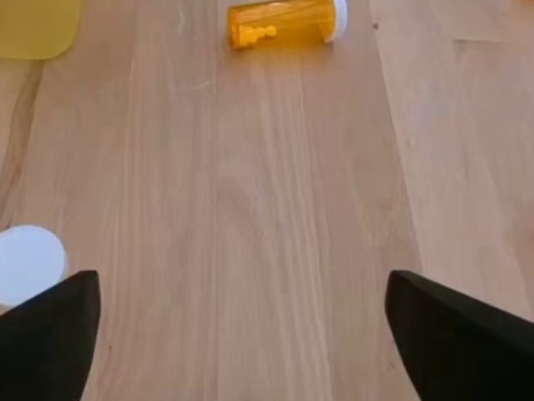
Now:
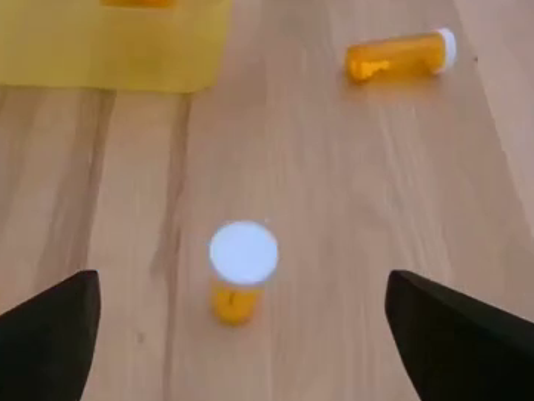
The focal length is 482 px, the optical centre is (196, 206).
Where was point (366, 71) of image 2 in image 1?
[248, 37]
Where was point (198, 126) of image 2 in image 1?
[48, 100]
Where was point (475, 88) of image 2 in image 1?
[372, 58]
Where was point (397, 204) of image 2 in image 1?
[267, 194]
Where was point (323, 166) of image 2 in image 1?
[188, 148]
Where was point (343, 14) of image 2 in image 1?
out of view
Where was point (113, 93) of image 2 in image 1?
out of view
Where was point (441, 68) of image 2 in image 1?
[332, 36]
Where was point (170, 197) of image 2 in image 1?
[4, 185]
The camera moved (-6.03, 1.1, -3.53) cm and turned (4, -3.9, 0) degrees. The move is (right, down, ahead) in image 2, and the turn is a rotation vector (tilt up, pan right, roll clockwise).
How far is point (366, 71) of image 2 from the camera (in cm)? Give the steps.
Match in image 1: (248, 37)
Lens distortion: small
Without the rotation = (248, 37) rotated by (-4, 3.9, 0) degrees = (280, 73)
Shift in x = 280 − 366 = -86 px
Pixels from centre = 280 − 196 = 84 px
Depth = (focal length × move right − pixels from centre × move ahead) / shift = (482 × (-6.03) − 84 × (-3.53)) / (-86) = (-2906.46 − (-296.52)) / (-86) = -2609.94 / (-86) = 30.3 cm
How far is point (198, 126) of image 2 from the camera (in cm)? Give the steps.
Match in image 1: (48, 100)
Lens distortion: small
Without the rotation = (48, 100) rotated by (-4, 3.9, 0) degrees = (85, 136)
Shift in x = 85 − 198 = -113 px
Pixels from centre = 85 − 196 = -111 px
Depth = (focal length × move right − pixels from centre × move ahead) / shift = (482 × (-6.03) − (-111) × (-3.53)) / (-113) = (-2906.46 − 391.83) / (-113) = -3298.29 / (-113) = 29.2 cm
